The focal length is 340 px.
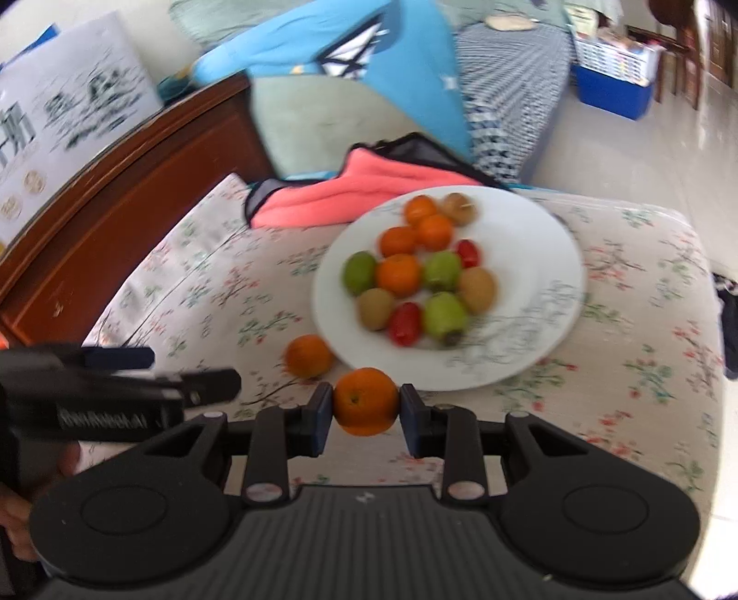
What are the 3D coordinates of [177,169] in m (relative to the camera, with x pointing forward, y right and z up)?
(0.375, -0.244, 0.185)

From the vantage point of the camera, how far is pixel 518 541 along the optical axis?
41mm

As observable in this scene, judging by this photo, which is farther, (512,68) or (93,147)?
(512,68)

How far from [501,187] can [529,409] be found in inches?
8.51

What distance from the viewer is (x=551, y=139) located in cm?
101.5

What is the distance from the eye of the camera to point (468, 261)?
235 millimetres

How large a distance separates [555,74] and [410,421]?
1.269 m

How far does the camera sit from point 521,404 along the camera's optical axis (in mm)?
180

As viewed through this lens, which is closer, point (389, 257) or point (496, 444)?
point (496, 444)

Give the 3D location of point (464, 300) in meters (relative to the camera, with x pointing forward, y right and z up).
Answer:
(0.211, 0.064, 0.006)

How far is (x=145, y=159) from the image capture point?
33.0 cm

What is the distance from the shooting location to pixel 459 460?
2.66 inches

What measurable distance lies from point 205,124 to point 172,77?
28.6 centimetres

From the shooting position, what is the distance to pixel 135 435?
0.110m

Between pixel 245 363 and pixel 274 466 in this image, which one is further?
pixel 245 363

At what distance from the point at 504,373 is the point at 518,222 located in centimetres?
14.2

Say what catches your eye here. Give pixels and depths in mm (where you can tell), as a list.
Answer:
- milk carton box (69, 106)
- white plate (521, 350): 185 mm

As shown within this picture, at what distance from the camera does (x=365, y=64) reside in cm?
30.4
